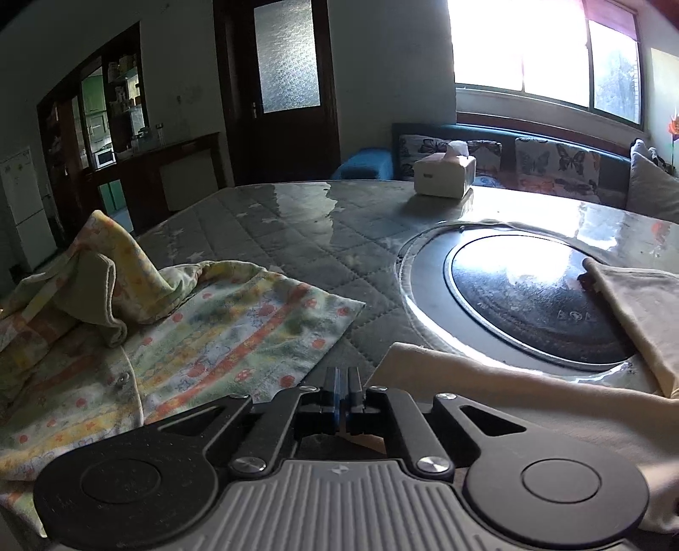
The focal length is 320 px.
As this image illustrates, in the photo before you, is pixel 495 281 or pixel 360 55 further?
pixel 360 55

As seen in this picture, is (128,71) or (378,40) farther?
(128,71)

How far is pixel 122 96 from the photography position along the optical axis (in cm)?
205.7

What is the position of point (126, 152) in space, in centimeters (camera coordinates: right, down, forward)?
(-157.8, -106.7, 173.1)

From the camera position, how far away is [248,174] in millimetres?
2307

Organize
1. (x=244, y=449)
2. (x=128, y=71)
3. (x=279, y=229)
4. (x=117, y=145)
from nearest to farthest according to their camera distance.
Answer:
(x=244, y=449) → (x=279, y=229) → (x=128, y=71) → (x=117, y=145)

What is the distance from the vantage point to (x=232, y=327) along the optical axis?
22.9 cm

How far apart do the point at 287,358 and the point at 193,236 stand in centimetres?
31.2

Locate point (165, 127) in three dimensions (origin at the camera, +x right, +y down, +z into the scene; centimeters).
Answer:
(-146.6, -142.2, 204.0)

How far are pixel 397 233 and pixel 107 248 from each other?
0.302 meters

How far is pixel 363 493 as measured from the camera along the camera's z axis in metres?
0.050

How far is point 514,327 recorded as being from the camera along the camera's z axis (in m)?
0.217

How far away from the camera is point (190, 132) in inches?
80.68

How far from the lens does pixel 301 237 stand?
1.218 ft

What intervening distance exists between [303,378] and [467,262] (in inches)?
8.21

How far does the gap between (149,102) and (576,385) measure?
3056mm

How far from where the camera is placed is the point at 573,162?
1.374 metres

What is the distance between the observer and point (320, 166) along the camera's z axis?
2.165m

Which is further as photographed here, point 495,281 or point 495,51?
point 495,51

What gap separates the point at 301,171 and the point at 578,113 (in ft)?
7.924

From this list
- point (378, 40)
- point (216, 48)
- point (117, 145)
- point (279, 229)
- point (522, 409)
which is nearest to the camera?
point (522, 409)

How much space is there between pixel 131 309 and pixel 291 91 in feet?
8.061

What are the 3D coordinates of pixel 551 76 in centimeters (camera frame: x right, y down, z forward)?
(180.3, -190.1, 173.5)
